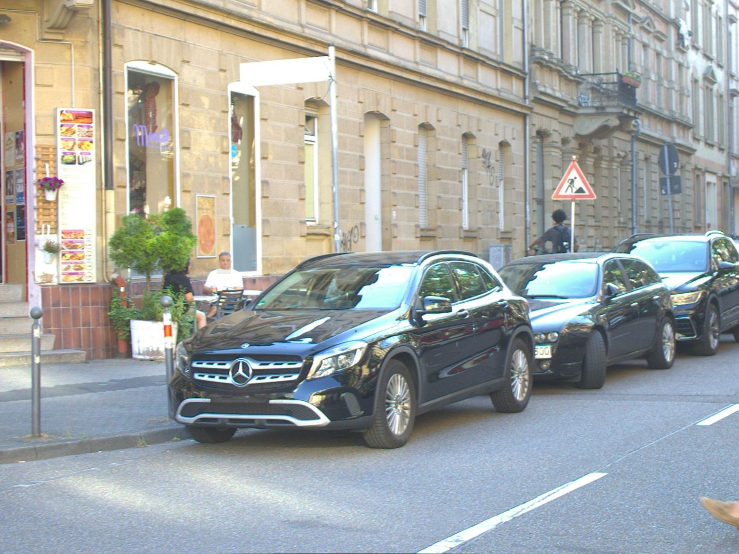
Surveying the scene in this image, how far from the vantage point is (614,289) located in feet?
57.0

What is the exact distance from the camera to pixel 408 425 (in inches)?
476

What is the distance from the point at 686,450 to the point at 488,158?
23228 millimetres

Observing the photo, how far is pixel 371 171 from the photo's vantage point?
91.4ft

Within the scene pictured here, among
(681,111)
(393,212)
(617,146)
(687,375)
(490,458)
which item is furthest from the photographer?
(681,111)

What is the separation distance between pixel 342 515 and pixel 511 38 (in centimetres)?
2802

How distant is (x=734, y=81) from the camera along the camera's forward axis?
69065 mm

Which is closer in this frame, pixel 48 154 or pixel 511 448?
pixel 511 448

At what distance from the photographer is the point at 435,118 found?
31132 millimetres

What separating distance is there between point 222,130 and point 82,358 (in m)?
5.05

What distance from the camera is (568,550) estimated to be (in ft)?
26.0

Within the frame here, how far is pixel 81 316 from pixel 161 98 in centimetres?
408

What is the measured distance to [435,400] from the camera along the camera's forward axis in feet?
41.6

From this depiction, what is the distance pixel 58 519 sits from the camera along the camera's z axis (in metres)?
9.15

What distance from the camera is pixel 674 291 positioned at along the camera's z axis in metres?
19.1

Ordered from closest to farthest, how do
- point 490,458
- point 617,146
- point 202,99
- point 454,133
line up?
1. point 490,458
2. point 202,99
3. point 454,133
4. point 617,146

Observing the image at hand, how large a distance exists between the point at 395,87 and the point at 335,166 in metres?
2.96

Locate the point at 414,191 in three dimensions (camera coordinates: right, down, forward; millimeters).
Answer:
(851, -1603, 30039)

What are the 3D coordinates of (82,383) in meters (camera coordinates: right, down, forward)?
(-3.06, 1.13, 16.80)

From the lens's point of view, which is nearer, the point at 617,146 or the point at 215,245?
the point at 215,245

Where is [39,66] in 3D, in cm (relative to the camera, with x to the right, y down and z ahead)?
(-401, -254, 1910)

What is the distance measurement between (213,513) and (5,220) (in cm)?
1438
